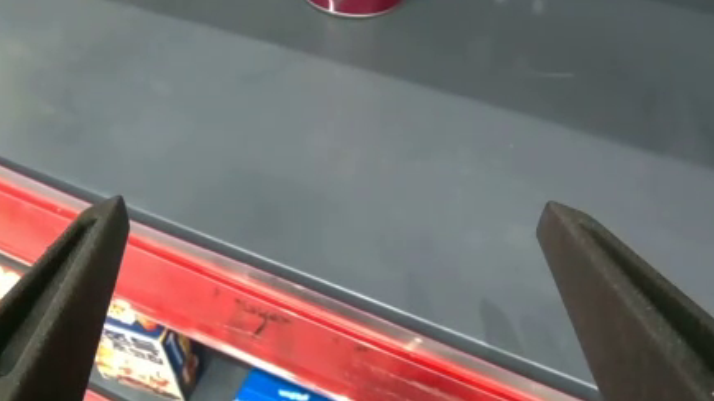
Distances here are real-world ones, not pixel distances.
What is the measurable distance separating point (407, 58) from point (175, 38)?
0.150 meters

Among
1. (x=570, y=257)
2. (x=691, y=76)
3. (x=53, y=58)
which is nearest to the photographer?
(x=570, y=257)

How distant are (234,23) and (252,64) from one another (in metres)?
0.046

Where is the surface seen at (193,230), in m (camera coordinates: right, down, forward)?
(-0.079, 0.015, 0.253)

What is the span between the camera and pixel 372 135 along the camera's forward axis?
0.311 m

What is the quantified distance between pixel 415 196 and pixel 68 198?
17.9 cm

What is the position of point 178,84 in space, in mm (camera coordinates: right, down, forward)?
(-107, -69, 317)

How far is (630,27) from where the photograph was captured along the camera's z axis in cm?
41.4

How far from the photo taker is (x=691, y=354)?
0.086m

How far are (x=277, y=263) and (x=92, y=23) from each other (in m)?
0.224

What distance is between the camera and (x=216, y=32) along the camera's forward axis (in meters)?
0.353

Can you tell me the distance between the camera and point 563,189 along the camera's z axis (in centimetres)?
30.2

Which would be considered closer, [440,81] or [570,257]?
[570,257]

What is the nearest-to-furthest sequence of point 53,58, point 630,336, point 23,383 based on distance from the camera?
1. point 23,383
2. point 630,336
3. point 53,58

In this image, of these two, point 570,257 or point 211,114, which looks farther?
point 211,114

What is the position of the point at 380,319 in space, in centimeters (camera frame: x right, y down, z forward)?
(1.0, 5.2, 23.5)

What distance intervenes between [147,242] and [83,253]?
171 millimetres

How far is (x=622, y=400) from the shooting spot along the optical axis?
0.097 m

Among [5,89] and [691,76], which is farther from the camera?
[691,76]

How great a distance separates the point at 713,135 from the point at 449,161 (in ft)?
0.547

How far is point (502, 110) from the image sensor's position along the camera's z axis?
1.110ft

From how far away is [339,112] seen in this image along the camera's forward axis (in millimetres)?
319

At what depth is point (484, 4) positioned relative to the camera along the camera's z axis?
40.8cm
